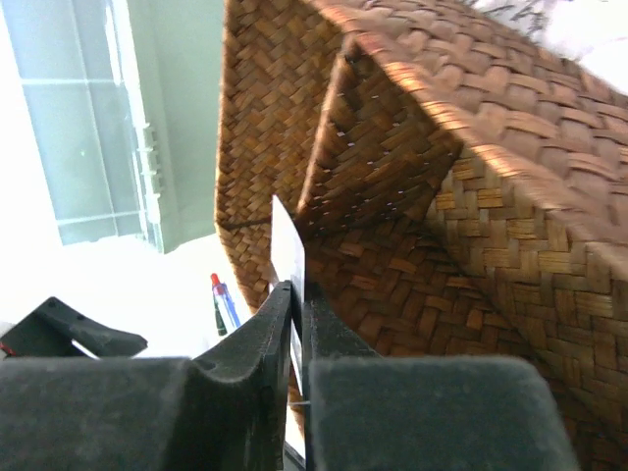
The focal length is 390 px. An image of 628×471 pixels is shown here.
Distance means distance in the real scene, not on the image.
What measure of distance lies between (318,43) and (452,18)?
4.45 inches

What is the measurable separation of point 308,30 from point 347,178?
0.376 ft

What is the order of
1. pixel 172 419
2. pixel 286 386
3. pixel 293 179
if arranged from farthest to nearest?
pixel 293 179
pixel 286 386
pixel 172 419

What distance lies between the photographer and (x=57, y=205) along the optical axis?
0.318 meters

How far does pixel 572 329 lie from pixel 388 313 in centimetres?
7.0

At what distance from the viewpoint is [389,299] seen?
16.4 cm

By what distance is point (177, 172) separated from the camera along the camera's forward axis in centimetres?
34.4

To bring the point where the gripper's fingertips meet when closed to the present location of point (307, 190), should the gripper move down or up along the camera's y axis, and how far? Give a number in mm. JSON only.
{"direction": "up", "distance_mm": 38}

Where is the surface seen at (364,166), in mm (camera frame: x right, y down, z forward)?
(19, -29, 154)

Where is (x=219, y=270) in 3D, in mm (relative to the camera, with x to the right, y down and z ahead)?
(-167, 55, 658)

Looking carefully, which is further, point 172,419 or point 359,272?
point 359,272

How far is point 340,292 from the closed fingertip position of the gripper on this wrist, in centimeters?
2.0

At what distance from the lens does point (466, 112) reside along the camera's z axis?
0.084m

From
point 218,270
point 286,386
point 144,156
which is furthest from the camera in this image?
point 218,270

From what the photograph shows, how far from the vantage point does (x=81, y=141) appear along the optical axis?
31.4cm

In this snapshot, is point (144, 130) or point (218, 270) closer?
point (144, 130)

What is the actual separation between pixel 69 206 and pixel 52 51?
12.0 cm

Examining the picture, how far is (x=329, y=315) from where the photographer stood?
10.4 centimetres

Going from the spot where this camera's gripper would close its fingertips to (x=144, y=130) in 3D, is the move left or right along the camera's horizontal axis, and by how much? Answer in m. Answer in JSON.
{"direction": "left", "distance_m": 0.135}

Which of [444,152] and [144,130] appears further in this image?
[144,130]

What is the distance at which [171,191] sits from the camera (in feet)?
1.123

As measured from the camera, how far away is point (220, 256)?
63.6 centimetres

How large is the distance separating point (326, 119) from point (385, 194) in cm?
6.0

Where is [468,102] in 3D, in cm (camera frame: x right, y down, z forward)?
(3.5, -3.1, 8.8)

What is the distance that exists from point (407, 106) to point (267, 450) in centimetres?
11.8

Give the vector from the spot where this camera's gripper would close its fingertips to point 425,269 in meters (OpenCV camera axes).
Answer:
(0.057, -0.005, 0.032)

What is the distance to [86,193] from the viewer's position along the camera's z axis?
0.325m
